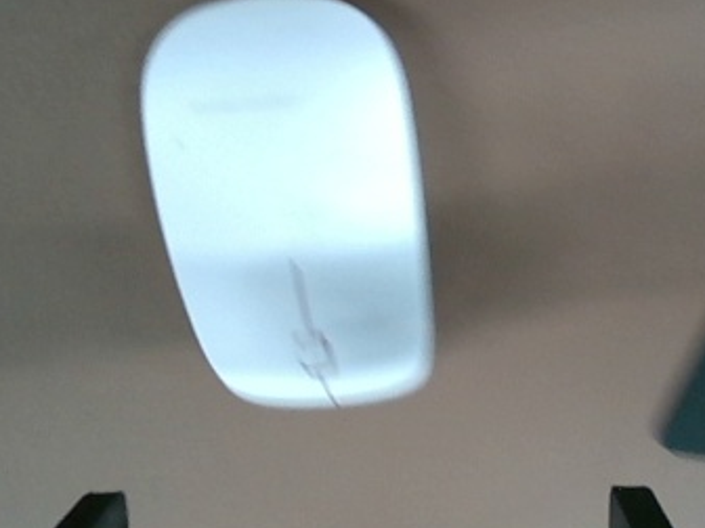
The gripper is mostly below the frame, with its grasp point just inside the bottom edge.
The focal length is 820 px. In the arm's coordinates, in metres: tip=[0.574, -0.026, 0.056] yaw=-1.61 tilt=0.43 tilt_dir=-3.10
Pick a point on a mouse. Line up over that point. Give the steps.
Mouse: at (288, 198)
Where the gripper would land: (375, 336)
Gap right in the image: about -0.019 m
Gap up in the image: about 0.040 m
Image right, in the arm's axes = (cos(yaw), sin(yaw)) = (cos(-1.61), sin(-1.61)) = (-0.039, -0.999)
Image up, in the arm's axes = (-sin(yaw), cos(yaw)) = (0.999, -0.039)
Move = gap right * image right + gap up * image up = -0.019 * (-0.039, -0.999) + 0.040 * (0.999, -0.039) = (0.041, 0.017) m
Goal = tip + move = (0.574, -0.026) + (0.041, 0.017) = (0.615, -0.009) m
Length of the move = sqrt(0.041^2 + 0.017^2) = 0.044 m
Lined up before moving (within 0.02 m)? 0.044 >= 0.02, so no
